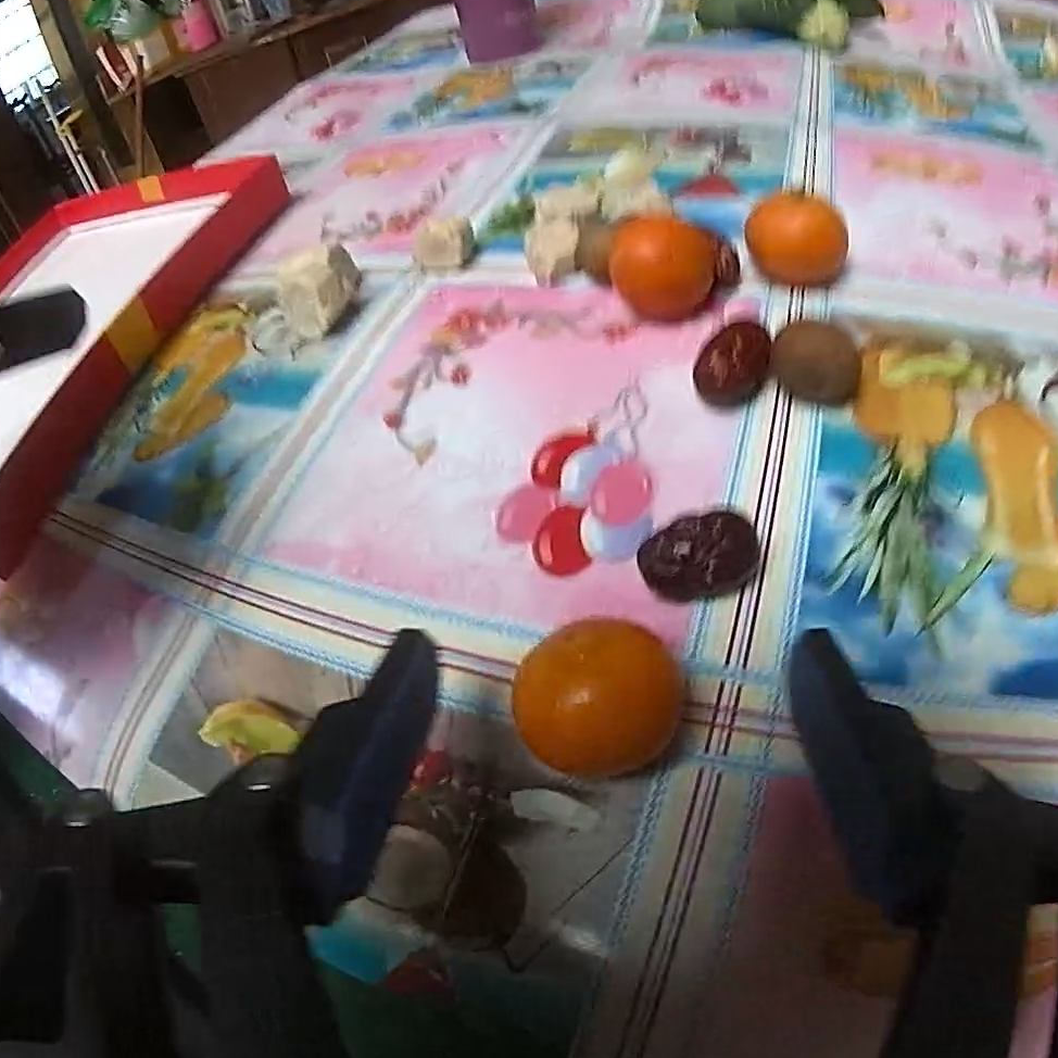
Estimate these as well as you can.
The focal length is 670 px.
### Counting items across the picture from one side, which side, left or right, should you count from for the orange near [597, 712] to be counted after the kiwi?
right

### If the image were mistakenly rotated 180 degrees, which side of centre would the kiwi land on, right or left?
left

### In a camera frame with z pointing forward, is the z-offset from the orange near [597, 712] to the kiwi negative or positive?
positive

### If the camera's far clipping plane were pulled steadily inward, which of the kiwi or the orange near [597, 712] would get clipped first?
the kiwi

